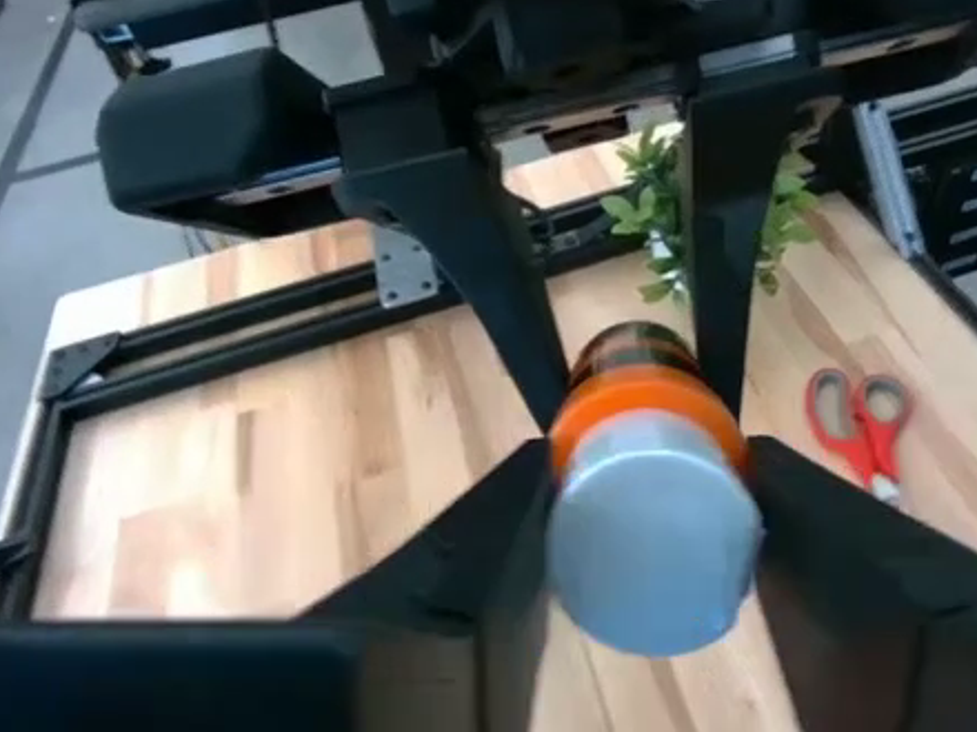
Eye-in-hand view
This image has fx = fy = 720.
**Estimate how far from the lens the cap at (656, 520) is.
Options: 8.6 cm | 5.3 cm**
8.6 cm

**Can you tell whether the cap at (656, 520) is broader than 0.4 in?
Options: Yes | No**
Yes

